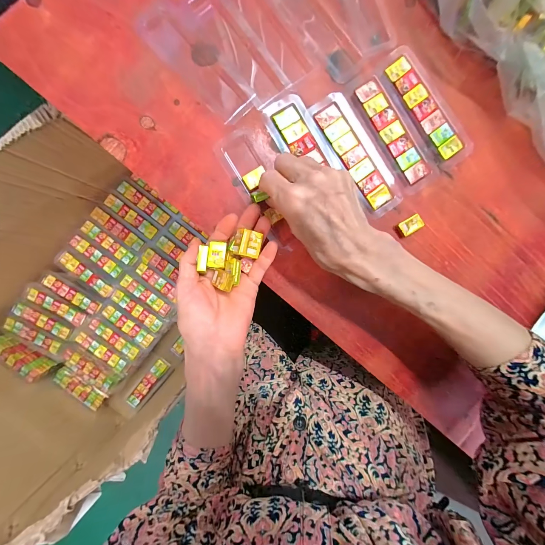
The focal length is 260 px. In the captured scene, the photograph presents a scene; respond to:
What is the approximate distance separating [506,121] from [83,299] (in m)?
0.762

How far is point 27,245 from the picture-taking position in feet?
1.611

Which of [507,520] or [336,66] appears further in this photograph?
[336,66]

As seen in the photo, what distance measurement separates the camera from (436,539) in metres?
0.213

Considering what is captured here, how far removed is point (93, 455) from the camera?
20.60 inches

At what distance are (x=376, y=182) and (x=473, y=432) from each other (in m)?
0.313

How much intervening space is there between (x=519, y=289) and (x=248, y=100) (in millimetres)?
384

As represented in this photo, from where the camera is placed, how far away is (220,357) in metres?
0.227

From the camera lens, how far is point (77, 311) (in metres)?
0.556

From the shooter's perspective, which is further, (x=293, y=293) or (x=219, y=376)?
(x=293, y=293)

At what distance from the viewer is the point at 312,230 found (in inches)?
8.03

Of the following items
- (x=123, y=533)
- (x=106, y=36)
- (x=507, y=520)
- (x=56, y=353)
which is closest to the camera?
(x=507, y=520)

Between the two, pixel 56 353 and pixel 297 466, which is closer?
pixel 297 466

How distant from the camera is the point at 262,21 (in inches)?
10.67

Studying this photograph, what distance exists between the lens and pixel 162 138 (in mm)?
274

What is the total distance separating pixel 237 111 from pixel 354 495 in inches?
16.71

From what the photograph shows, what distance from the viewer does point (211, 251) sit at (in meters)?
0.250

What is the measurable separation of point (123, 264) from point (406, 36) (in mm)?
597

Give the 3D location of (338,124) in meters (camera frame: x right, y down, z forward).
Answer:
(0.070, -0.158, 0.275)

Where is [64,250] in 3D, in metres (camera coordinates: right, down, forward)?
(-0.444, -0.048, 0.548)

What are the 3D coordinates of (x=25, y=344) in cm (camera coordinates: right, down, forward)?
(-54.4, 16.0, 56.6)

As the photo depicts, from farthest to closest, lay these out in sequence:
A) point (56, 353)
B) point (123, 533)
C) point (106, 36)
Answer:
1. point (56, 353)
2. point (106, 36)
3. point (123, 533)

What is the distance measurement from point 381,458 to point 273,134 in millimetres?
384
